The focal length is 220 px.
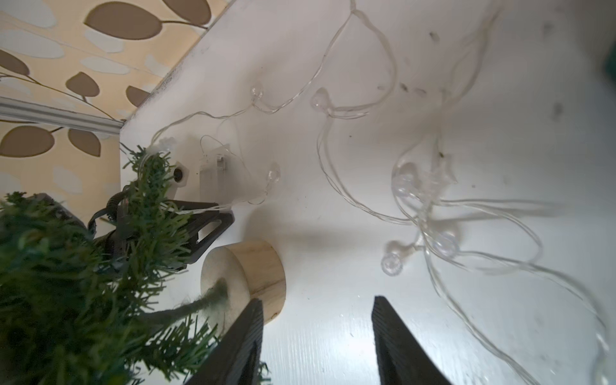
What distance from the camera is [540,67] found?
0.130 m

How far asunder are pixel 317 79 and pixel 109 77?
0.509 m

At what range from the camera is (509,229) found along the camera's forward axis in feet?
0.452

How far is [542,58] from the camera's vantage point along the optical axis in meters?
0.130

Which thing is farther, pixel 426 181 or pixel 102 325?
pixel 426 181

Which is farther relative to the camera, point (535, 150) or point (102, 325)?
point (535, 150)

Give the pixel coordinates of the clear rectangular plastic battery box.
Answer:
(213,173)

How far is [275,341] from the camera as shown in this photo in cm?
25.2

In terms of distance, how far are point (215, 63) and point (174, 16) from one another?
0.336 ft

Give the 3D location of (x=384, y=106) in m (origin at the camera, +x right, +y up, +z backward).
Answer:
(0.061, 0.065, -0.185)

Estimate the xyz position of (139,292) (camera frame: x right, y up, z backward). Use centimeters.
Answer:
(-11.4, -6.3, -14.1)

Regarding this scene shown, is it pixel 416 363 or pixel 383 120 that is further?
pixel 383 120

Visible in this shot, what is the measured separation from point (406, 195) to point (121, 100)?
702 millimetres

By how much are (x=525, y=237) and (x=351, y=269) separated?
124 mm

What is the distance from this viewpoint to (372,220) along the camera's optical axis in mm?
188

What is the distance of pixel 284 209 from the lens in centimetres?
24.7

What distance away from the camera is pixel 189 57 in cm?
38.1

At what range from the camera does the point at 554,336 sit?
126mm

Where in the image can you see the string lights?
[420, 207]
